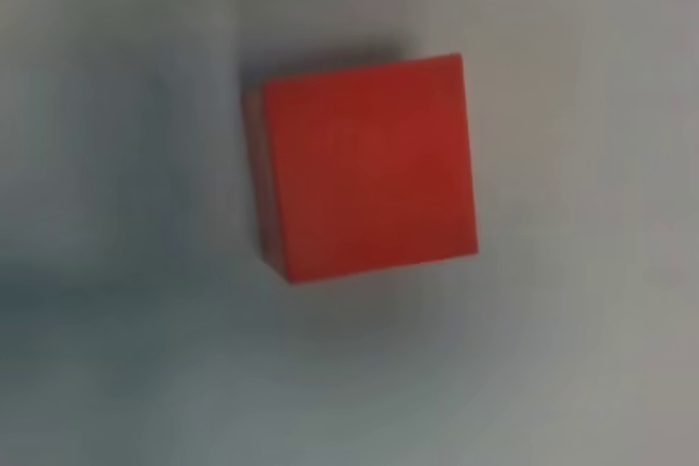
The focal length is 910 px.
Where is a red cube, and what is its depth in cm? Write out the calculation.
Pixel: (371, 162)
Edges: (349, 66), (377, 269)
Size in pixels = sqrt((377 - 349)^2 + (269 - 66)^2) = 205 px
True size ≈ 4.0 cm
Depth = focal length * true size / size in pixels = 910 * 4.0 / 205 = 17.8 cm
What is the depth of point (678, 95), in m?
0.225
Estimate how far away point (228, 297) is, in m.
0.219
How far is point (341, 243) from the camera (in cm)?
18.0
